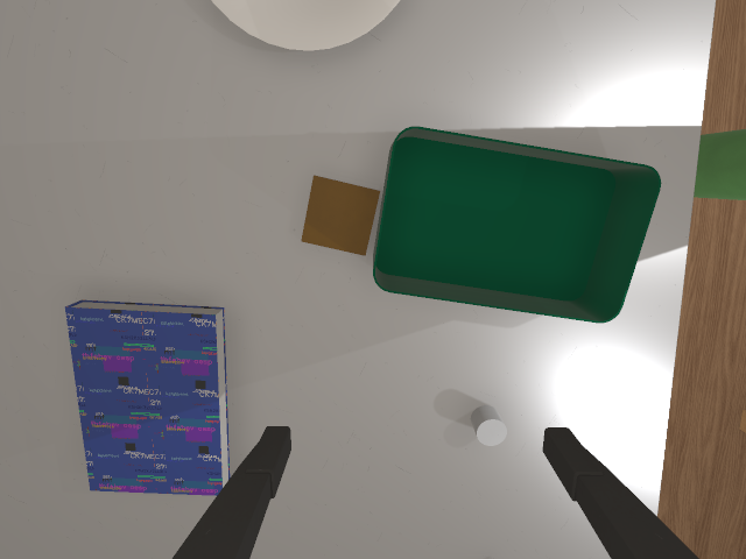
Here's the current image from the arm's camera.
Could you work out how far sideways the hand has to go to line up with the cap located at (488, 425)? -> right 112mm
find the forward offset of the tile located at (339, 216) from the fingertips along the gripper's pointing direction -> 316mm
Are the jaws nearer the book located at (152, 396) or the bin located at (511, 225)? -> the bin
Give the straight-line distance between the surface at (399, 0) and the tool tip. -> 385mm
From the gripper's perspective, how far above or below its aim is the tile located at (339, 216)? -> up 43mm
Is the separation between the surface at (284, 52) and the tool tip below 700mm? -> yes
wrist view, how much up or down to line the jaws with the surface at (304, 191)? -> up 68mm
